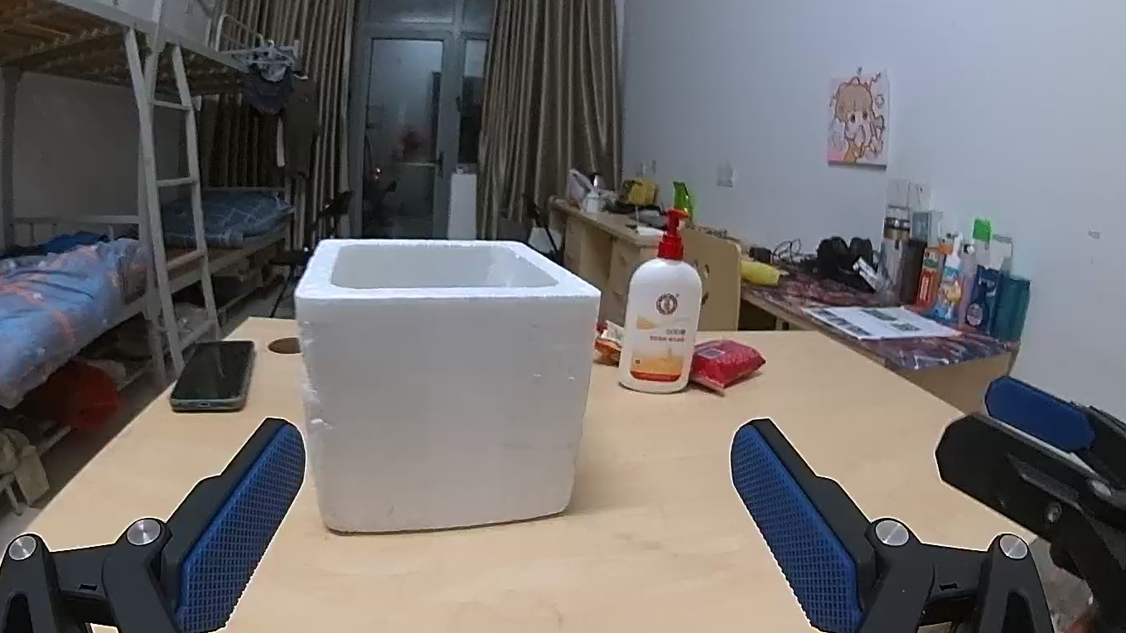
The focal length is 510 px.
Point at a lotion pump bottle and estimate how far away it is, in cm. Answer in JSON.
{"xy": [660, 319], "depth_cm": 51.7}
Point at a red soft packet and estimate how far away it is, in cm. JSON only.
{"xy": [726, 362], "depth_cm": 54.7}
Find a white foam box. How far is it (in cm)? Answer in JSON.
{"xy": [443, 384], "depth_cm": 27.9}
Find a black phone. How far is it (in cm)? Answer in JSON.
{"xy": [212, 375], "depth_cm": 45.2}
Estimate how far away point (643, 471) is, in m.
0.385
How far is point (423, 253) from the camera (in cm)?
42.1
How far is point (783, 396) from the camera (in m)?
0.532
